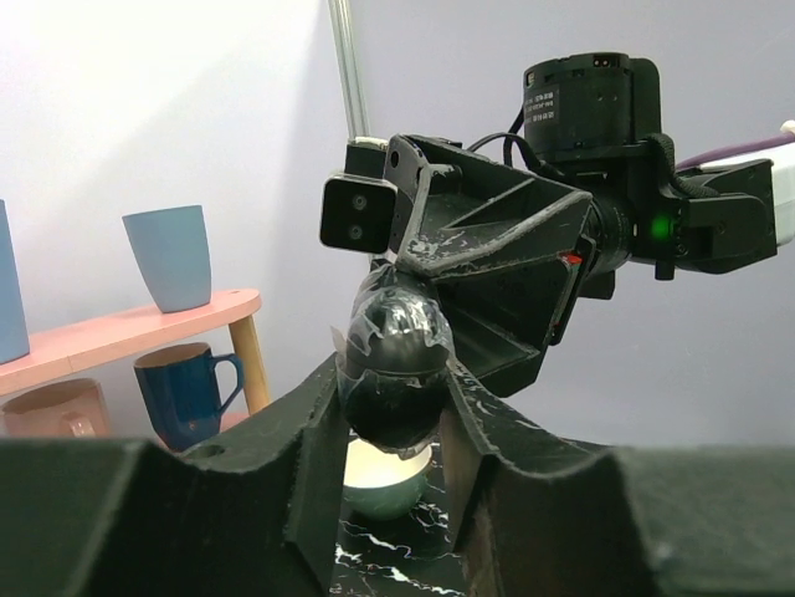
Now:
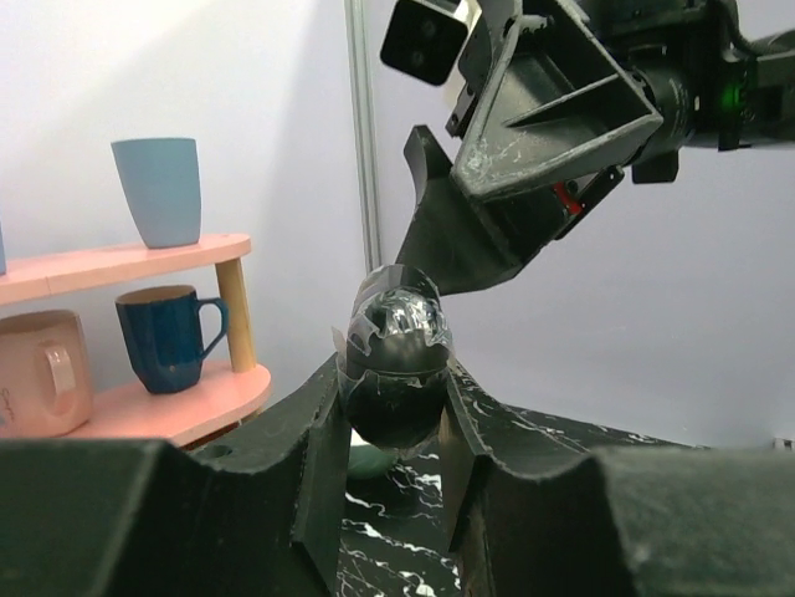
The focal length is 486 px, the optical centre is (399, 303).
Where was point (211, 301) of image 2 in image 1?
[226, 357]
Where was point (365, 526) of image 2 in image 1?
[392, 570]
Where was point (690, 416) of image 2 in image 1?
[713, 431]
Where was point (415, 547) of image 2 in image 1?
[443, 590]
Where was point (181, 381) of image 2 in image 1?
[201, 435]
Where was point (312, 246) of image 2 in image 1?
[321, 288]
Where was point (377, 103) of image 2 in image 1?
hidden
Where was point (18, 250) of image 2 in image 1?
[38, 324]
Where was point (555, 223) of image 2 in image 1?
moved
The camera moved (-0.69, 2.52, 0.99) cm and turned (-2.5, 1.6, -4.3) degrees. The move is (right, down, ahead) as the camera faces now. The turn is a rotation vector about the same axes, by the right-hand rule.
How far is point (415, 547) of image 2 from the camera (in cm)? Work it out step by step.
Match in image 1: (443, 590)
Lens distortion: small
Without the rotation = (443, 590) rotated by (2.5, -1.6, 4.3) degrees = (408, 564)
Disparity in y = 564 - 547 = 17 px
Pixels from centre = 564 - 303 = 261 px
Depth = (focal length · move down - pixels from centre · move ahead) / disparity = (486 · 2.52 - 261 · 0.99) / 17 = (1224.72 - 258.39) / 17 = 966.33 / 17 = 56.8 cm
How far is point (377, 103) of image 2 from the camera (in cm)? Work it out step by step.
Match in image 1: hidden, so can't triangulate
Depth by eye ≈ 97.1 cm
